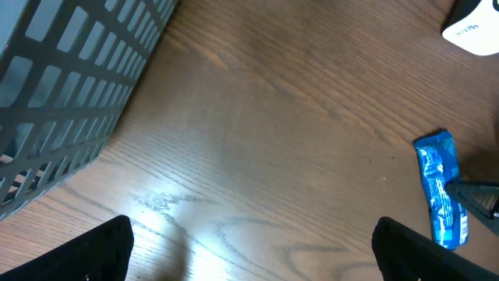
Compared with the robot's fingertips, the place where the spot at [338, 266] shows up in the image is lower.
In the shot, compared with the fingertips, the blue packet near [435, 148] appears higher.
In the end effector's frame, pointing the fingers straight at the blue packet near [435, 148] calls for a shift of 288 millimeters right and 111 millimeters down.
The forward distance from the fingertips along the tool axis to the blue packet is 277 millimeters.
